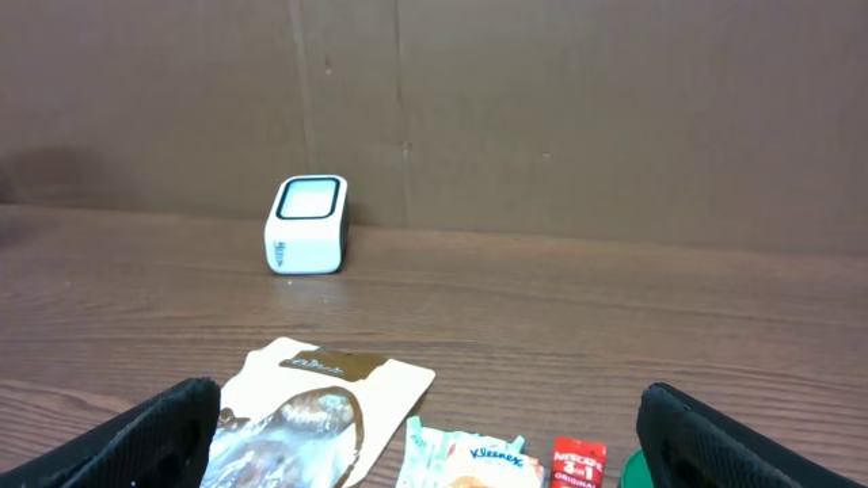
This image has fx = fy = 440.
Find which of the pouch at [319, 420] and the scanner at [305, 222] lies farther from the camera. The scanner is further.
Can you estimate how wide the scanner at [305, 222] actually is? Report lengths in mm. roughly 95mm
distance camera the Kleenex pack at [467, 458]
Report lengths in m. The depth is 0.267m.
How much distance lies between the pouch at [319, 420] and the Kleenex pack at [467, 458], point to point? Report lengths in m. Just about 0.119m.
